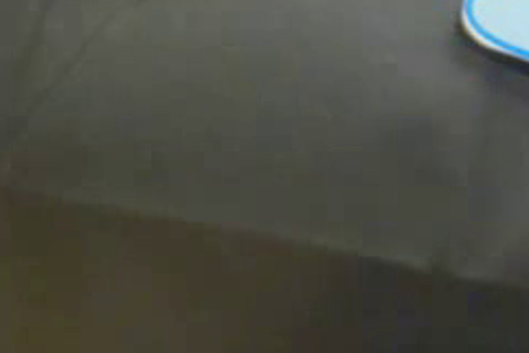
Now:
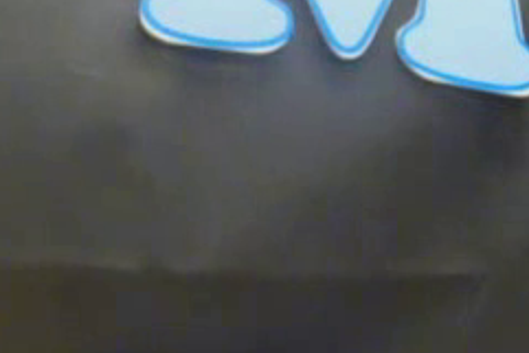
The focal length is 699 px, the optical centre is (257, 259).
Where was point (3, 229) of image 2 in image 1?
[295, 207]
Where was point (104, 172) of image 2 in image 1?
[406, 165]
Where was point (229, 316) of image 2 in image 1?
[497, 329]
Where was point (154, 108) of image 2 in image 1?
[459, 109]
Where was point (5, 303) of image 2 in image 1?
[282, 283]
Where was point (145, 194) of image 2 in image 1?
[442, 194]
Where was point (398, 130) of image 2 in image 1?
out of view
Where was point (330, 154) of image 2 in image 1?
out of view
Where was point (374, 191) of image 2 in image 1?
out of view
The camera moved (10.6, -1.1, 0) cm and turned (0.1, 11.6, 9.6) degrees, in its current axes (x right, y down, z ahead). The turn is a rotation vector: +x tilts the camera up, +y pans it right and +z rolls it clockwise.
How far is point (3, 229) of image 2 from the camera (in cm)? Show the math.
Match in image 1: (295, 207)
Lens distortion: too large to triangulate
Estimated depth ≈ 49.0 cm
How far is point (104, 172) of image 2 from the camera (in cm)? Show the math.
Match in image 1: (406, 165)
Lens distortion: too large to triangulate
Estimated depth ≈ 51.0 cm
